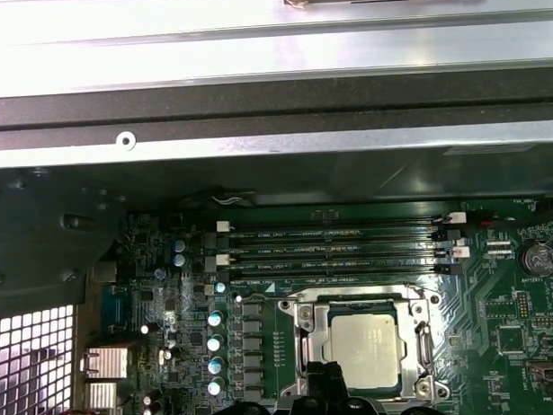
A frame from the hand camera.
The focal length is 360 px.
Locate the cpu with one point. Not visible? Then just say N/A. [365, 348]
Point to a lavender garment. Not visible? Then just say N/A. N/A
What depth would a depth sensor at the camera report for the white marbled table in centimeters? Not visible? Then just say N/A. N/A
